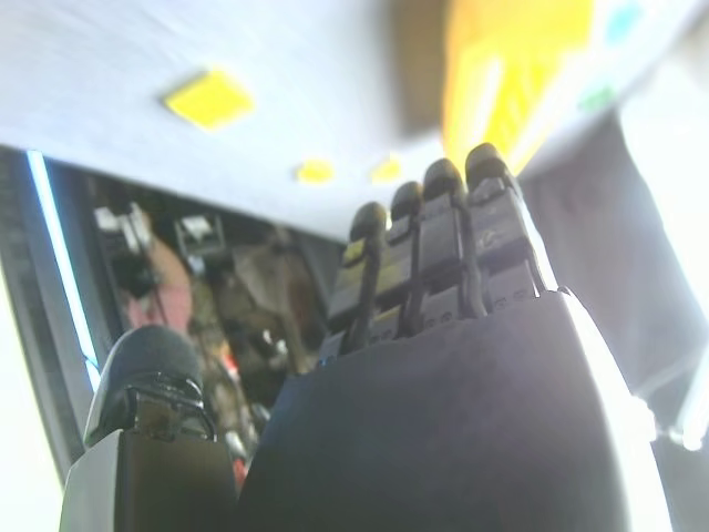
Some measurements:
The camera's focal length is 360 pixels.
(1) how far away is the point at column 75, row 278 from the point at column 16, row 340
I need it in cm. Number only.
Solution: 8.7
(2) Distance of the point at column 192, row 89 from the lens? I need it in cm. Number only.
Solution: 22.8
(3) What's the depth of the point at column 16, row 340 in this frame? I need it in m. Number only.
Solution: 0.316
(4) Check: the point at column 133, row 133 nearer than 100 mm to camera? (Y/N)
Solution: N
